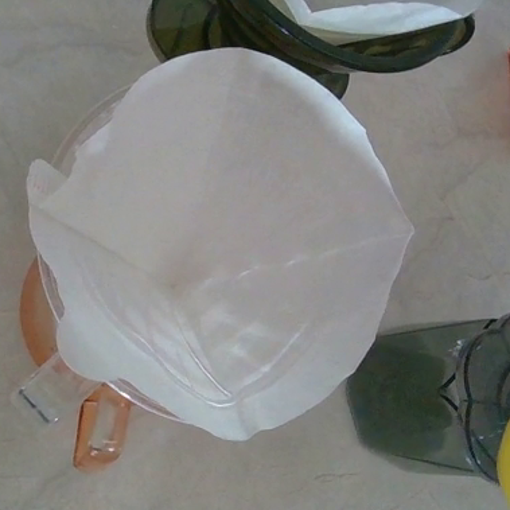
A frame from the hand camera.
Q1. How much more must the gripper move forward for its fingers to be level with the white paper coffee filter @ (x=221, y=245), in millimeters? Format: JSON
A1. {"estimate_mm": 97}

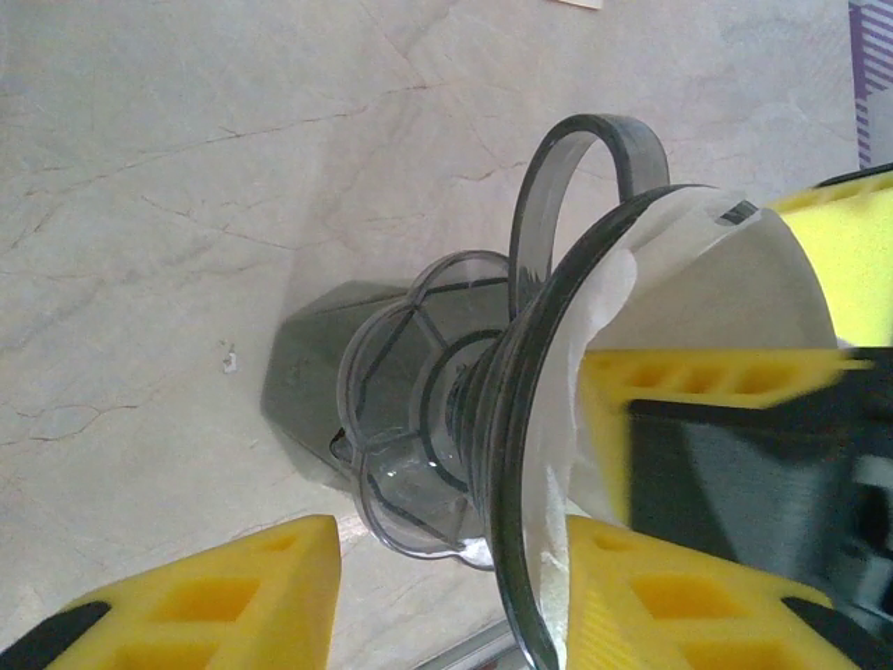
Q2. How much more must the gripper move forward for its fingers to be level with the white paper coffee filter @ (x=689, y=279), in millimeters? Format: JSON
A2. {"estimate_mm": 40}

